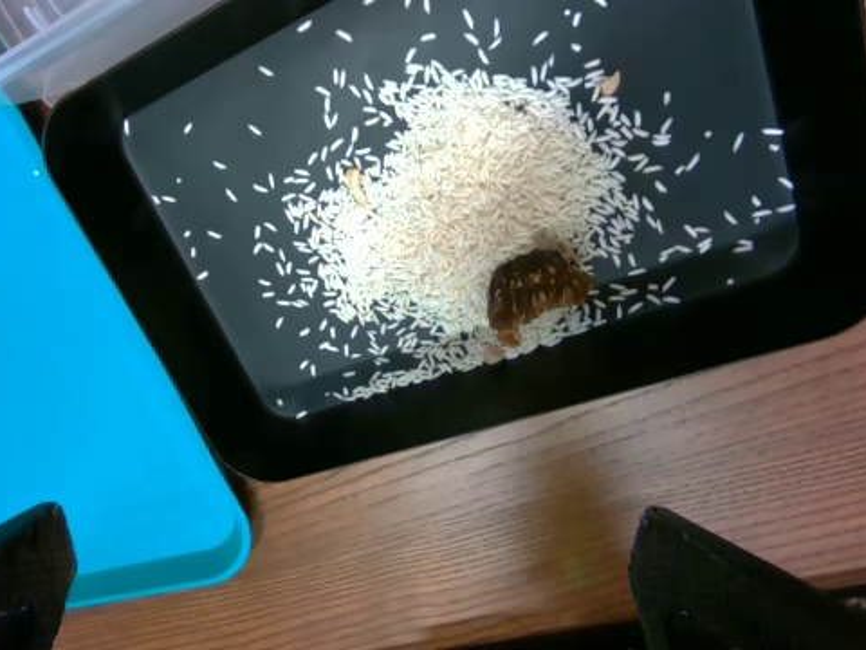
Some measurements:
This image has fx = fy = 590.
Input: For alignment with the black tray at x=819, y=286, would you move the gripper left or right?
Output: right
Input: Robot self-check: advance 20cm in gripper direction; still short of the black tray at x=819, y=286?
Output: Nope.
